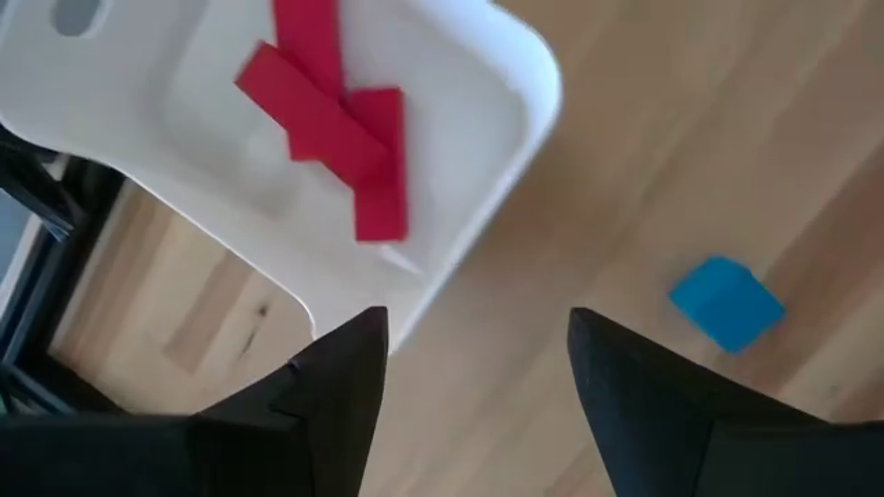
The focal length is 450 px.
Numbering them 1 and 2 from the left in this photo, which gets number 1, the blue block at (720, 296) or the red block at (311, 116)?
The red block.
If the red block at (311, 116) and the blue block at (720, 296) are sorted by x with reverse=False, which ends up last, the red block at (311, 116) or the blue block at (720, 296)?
The blue block.
